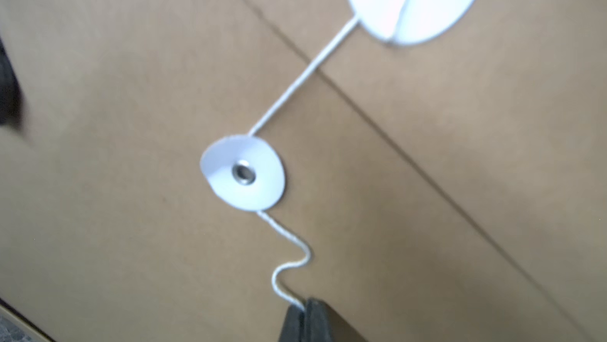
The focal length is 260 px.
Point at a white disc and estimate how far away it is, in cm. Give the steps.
Position in the image: (241, 165)
Edges: (224, 138), (267, 208)
Apparent size = √((267 − 224)² + (208 − 138)²) = 82 px
Physical size ≈ 2.2 cm
Depth = focal length × physical size ÷ apparent size = 260 × 2.2 ÷ 82 = 7.0 cm
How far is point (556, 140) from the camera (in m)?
0.05
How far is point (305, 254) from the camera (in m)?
0.08
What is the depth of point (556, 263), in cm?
6.1
